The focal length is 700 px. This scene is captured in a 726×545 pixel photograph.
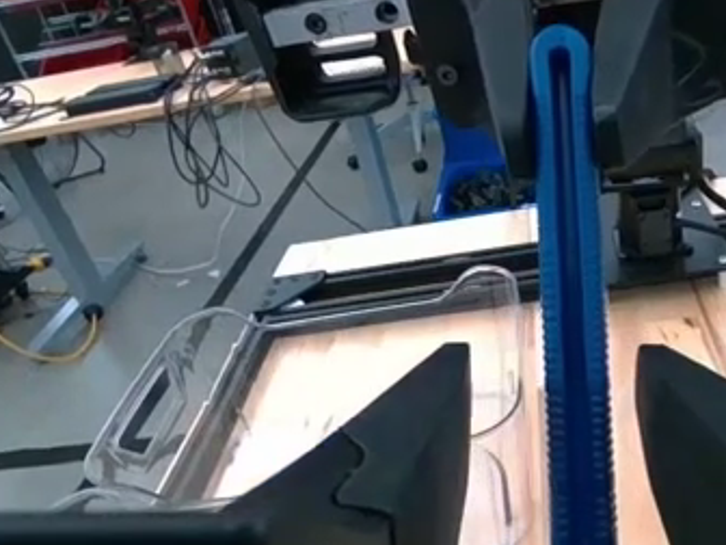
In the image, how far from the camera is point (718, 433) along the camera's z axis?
0.232 feet

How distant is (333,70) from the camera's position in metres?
0.208

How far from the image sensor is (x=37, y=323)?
109.96 inches

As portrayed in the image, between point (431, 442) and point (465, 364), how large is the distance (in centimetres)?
2.5

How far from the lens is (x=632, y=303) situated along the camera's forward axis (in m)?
0.572

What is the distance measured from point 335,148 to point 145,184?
100.4 centimetres

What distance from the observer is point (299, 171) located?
340.5 centimetres

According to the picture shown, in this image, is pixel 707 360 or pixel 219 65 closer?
pixel 707 360

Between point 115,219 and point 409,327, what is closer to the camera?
point 409,327

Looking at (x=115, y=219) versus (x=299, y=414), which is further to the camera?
(x=115, y=219)

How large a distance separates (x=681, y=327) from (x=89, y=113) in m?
1.912

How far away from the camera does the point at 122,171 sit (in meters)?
4.091

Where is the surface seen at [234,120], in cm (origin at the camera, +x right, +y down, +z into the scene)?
(-67.0, -82.3, 393.6)

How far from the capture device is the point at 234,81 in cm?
199.6

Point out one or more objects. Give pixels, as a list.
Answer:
- clear bins [208,403]

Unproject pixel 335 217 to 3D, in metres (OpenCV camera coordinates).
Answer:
(-0.098, -0.227, 2.928)

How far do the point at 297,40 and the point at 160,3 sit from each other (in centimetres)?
279.5

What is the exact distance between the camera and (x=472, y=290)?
633 mm
